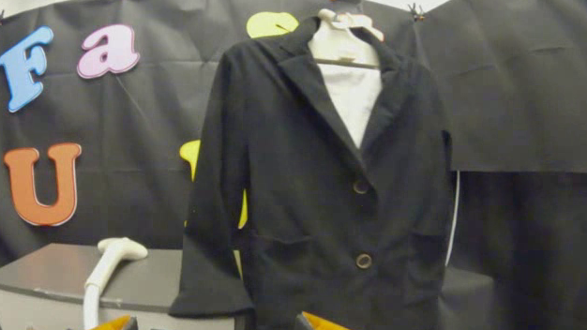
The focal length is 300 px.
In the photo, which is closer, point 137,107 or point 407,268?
point 407,268

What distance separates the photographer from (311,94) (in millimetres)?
471

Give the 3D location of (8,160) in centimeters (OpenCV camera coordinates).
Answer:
(-90.5, -5.6, 65.7)

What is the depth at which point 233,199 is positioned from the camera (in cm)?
46.8

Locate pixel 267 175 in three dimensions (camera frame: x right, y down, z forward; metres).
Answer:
(-0.038, 0.018, 0.445)

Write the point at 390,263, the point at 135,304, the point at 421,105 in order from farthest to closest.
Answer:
the point at 421,105
the point at 390,263
the point at 135,304

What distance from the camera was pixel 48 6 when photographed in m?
0.68

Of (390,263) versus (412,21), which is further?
(412,21)

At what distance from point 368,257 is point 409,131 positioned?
25.9 centimetres

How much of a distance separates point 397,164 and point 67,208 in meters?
0.90

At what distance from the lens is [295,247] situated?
425mm

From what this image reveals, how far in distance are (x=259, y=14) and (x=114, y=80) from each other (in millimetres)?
543

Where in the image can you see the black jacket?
[325,188]

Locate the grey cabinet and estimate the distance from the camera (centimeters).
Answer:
(53, 273), 41.2 centimeters

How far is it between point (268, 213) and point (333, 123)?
185mm

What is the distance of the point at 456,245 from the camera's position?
106.5cm

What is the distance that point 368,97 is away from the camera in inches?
20.23

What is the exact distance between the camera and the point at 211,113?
0.49m

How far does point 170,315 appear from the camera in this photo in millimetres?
370
